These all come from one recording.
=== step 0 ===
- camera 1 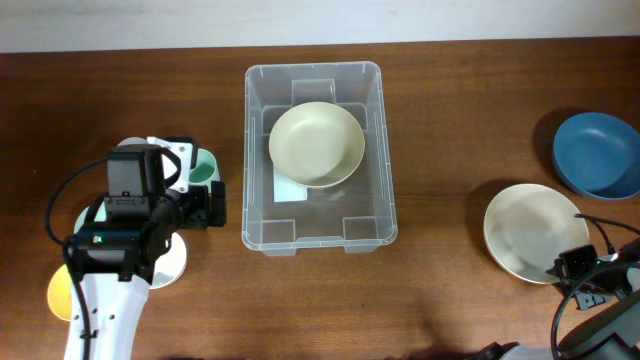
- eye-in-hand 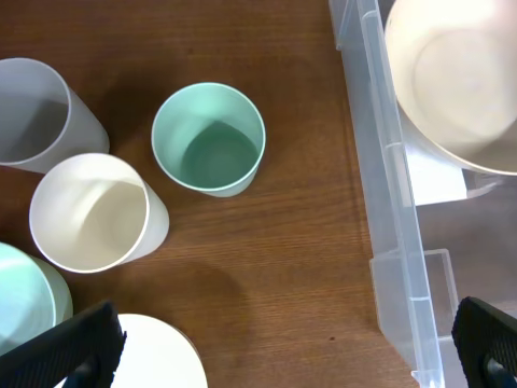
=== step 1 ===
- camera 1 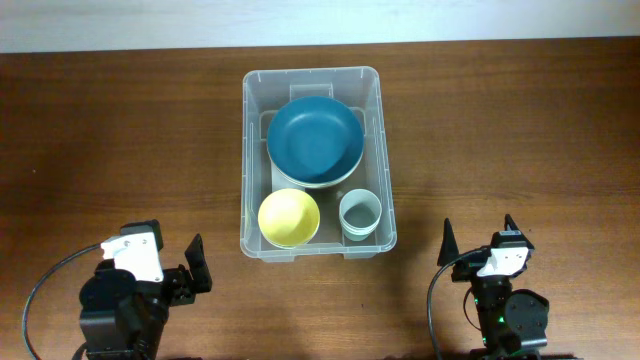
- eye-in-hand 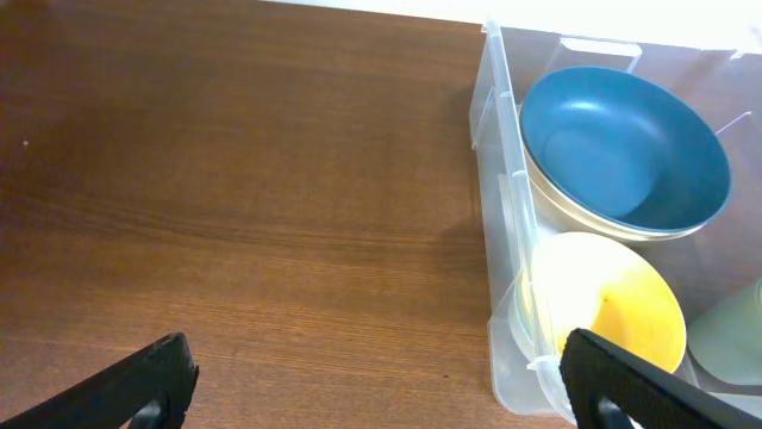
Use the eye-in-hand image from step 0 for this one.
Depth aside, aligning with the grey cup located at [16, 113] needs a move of twenty-two centimetres to the left and one centimetre up.
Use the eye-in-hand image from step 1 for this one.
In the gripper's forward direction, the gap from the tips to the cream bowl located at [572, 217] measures twenty-four centimetres.
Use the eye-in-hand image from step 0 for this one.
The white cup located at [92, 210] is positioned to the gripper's left.
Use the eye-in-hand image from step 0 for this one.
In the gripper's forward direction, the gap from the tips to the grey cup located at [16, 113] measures twenty centimetres.
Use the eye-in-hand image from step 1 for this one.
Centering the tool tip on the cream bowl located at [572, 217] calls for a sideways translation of seventeen centimetres to the right.
